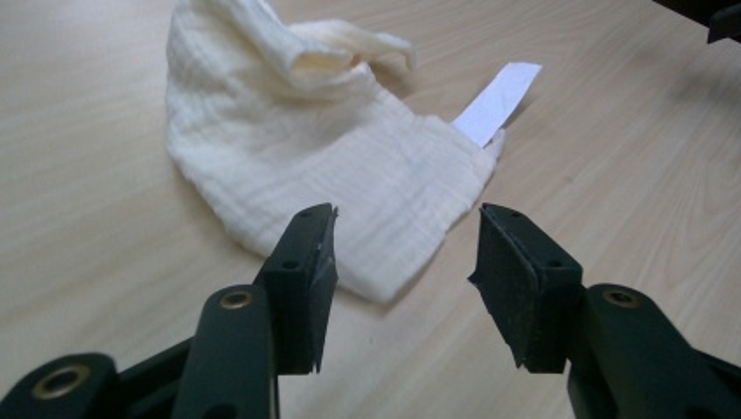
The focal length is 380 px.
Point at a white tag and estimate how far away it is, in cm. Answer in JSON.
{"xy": [498, 100], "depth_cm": 28.0}
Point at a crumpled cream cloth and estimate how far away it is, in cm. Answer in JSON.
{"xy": [315, 149], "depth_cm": 22.8}
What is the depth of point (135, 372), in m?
0.061
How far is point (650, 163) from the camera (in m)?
0.273
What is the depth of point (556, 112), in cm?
29.1
